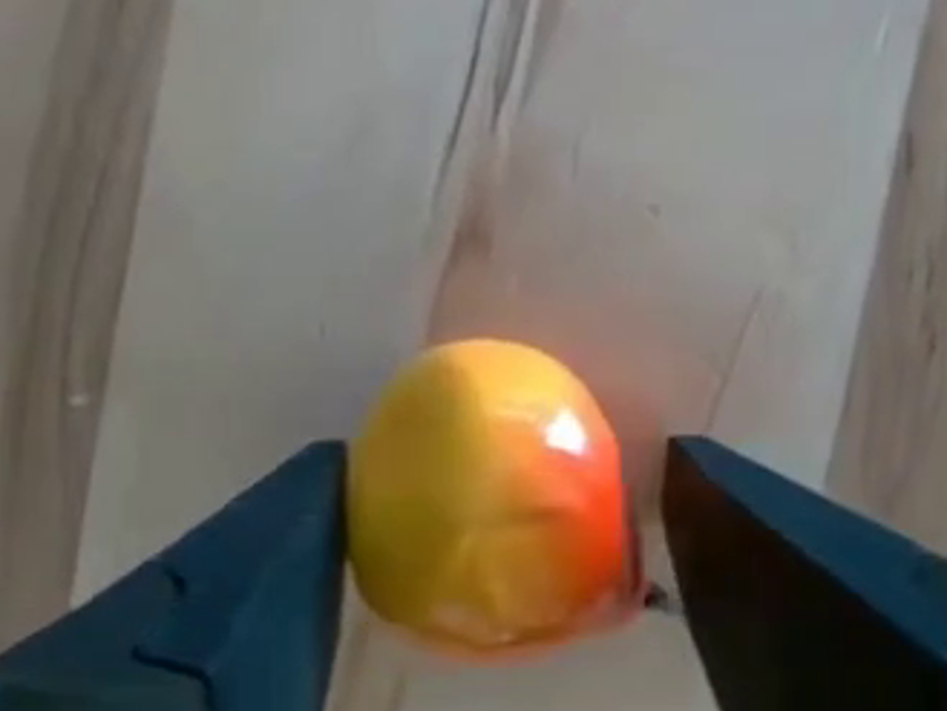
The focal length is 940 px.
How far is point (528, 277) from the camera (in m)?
0.11
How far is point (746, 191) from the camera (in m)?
0.11
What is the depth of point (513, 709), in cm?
11.1
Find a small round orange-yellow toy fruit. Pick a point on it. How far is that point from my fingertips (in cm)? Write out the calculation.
Where the fingertips would meet: pixel (524, 469), depth ≈ 10.9 cm
Small round orange-yellow toy fruit: pixel (487, 522), depth ≈ 8.6 cm
Ahead = object depth − fingertip depth = 8.6 − 10.9 = -2.3 cm
Right of the fingertips ≈ -0.6 cm
Down from the fingertips ≈ 0.1 cm
Straight-line distance = √(ahead² + right² + down²) = √((-2.3)² + (-0.6)² + 0.1²) = 2.4 cm
